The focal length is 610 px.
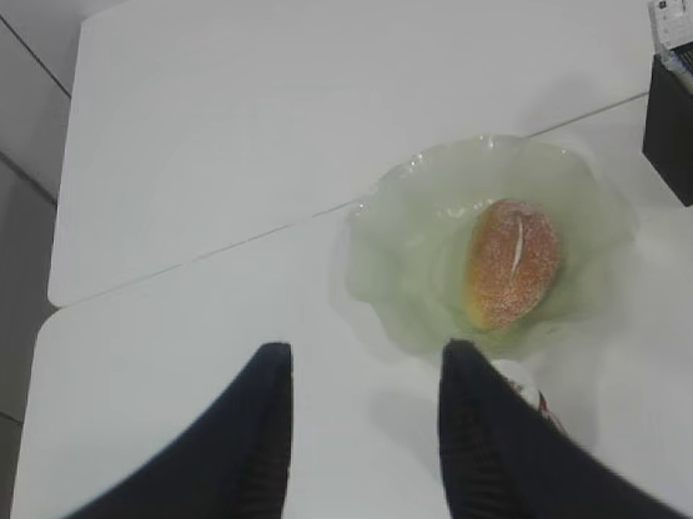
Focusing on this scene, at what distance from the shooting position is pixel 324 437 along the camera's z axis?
490 mm

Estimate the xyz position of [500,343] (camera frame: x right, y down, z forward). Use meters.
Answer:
(0.120, 0.065, 0.483)

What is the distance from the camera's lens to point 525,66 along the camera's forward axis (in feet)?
2.13

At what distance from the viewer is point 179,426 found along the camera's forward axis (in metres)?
0.54

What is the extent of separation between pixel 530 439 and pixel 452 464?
0.03 meters

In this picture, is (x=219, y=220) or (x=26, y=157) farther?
(x=26, y=157)

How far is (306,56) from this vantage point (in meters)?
0.78

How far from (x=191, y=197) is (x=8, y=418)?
76.1cm

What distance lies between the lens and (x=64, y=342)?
0.63 meters

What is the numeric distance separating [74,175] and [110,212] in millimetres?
107

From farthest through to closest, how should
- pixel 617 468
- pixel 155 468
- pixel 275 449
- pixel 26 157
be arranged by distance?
pixel 26 157
pixel 617 468
pixel 275 449
pixel 155 468

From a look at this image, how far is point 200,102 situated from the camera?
0.79 meters

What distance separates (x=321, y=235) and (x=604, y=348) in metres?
0.28

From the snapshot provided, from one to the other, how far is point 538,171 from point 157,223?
41.0 centimetres

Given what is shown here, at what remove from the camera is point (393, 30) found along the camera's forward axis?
75.4 cm

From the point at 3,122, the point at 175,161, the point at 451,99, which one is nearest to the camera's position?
the point at 451,99

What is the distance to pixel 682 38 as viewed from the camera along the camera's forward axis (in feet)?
1.50

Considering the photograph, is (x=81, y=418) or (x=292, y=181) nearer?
(x=81, y=418)

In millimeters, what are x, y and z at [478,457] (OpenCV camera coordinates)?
(19, 29, 91)

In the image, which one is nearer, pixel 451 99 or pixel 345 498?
pixel 345 498

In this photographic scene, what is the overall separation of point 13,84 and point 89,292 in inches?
25.40

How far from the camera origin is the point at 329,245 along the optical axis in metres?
0.59

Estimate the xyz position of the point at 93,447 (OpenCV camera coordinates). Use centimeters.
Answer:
(-22.0, 16.3, 55.1)
